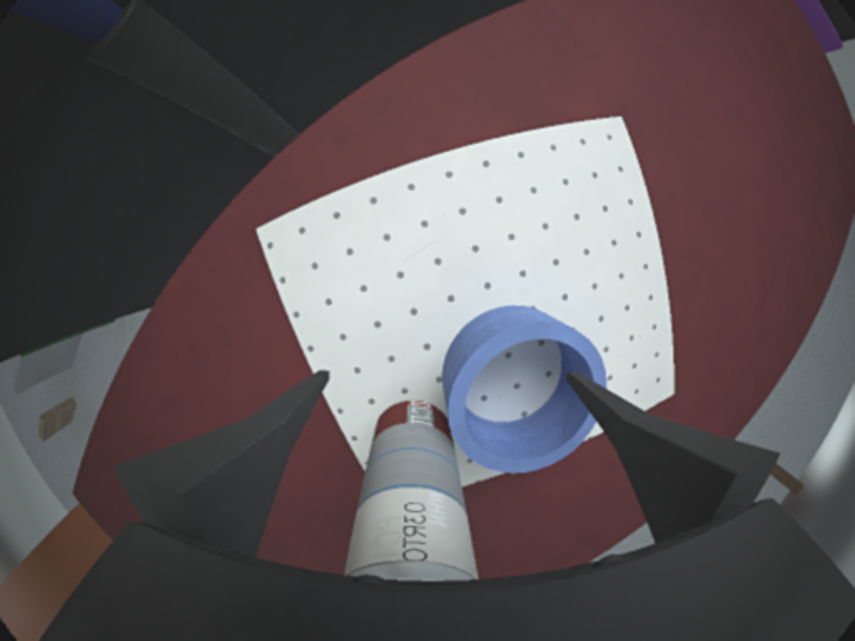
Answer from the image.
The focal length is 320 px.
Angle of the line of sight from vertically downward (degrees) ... 13
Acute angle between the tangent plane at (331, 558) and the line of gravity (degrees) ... 90
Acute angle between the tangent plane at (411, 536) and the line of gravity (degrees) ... 0
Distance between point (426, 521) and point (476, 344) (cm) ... 9
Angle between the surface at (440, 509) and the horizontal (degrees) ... 90
